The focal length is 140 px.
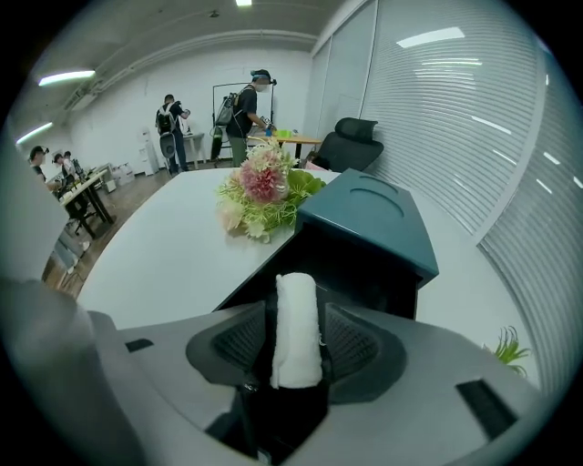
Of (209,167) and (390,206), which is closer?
(390,206)

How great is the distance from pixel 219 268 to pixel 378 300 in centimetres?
18.6

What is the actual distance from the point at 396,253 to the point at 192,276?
8.55 inches

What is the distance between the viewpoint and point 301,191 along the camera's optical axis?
0.655 feet

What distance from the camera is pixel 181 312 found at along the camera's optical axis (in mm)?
108

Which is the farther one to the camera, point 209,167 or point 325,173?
point 209,167

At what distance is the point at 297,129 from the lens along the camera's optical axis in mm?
2675

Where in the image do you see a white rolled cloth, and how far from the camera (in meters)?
(296,329), 0.087 meters

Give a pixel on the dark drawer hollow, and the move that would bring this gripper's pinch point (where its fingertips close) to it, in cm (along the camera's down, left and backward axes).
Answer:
(356, 268), offset (-1.8, -7.5, -3.2)

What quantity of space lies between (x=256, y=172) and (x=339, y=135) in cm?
112.2

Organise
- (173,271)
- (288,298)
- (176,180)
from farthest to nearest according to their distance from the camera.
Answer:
(176,180)
(173,271)
(288,298)

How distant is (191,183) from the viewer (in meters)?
0.328

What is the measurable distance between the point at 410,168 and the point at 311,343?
2.838 feet

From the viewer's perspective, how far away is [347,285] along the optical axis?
0.139 metres

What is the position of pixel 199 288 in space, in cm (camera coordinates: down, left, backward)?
(5.9, 10.4, -13.1)

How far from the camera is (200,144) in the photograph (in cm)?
265.5

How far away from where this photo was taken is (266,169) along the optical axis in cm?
14.8

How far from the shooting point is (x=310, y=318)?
93 mm

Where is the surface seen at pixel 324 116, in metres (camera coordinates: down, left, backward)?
(-1.632, -0.429, -1.500)
